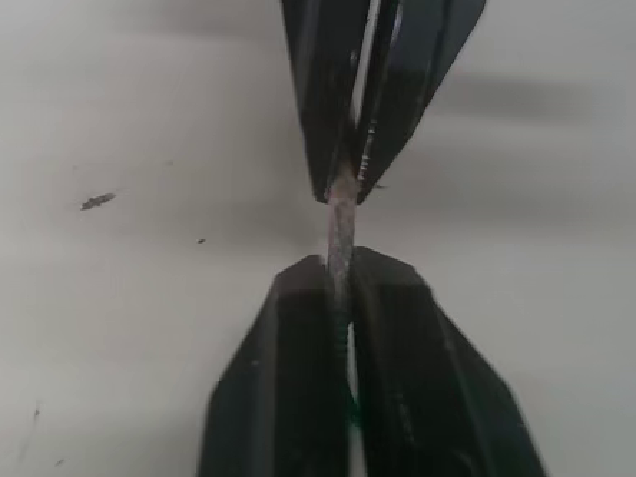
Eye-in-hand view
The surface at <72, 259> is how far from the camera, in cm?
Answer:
I'd estimate 11.5 centimetres.
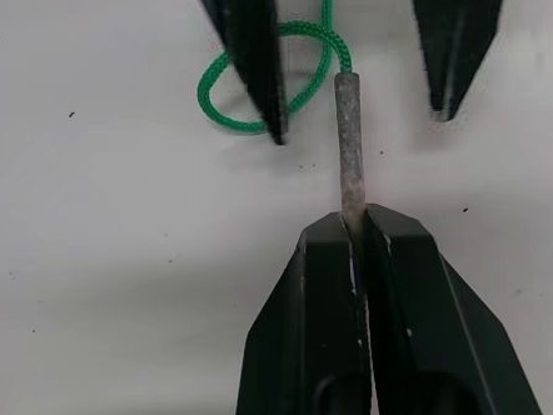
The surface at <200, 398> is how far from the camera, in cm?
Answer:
I'd estimate 10.8 centimetres.
